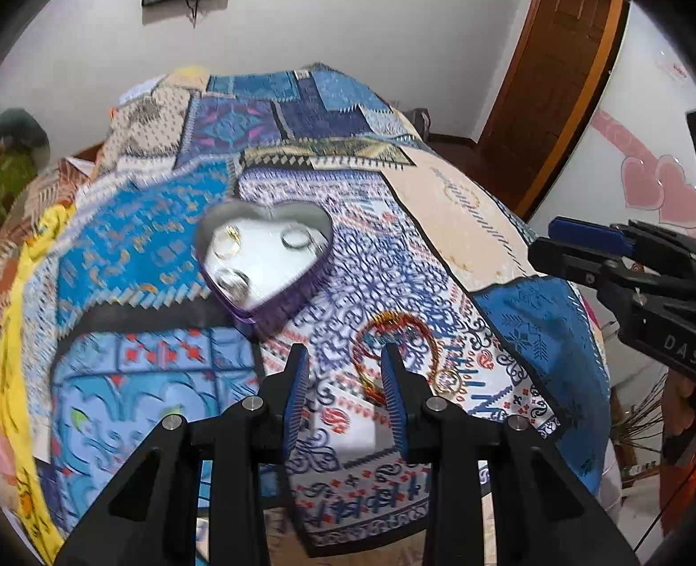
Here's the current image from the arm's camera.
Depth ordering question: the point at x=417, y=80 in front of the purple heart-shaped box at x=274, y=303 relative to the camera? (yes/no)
No.
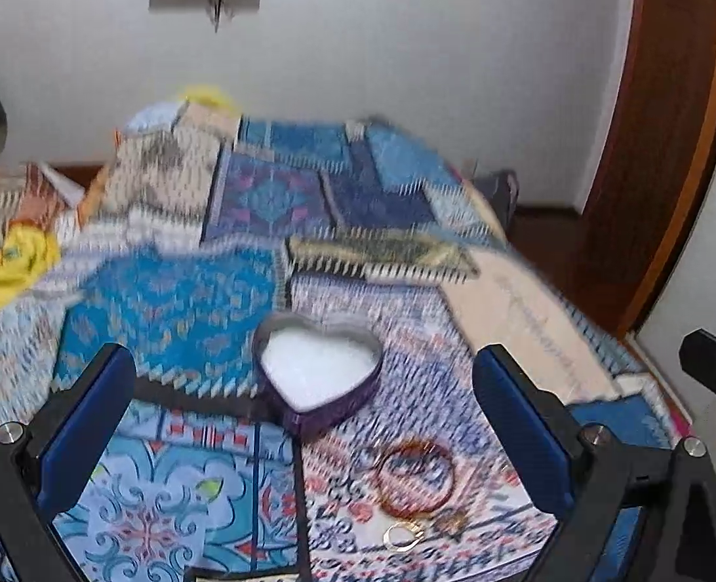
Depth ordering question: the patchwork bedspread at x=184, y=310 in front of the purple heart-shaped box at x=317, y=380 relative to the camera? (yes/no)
No.
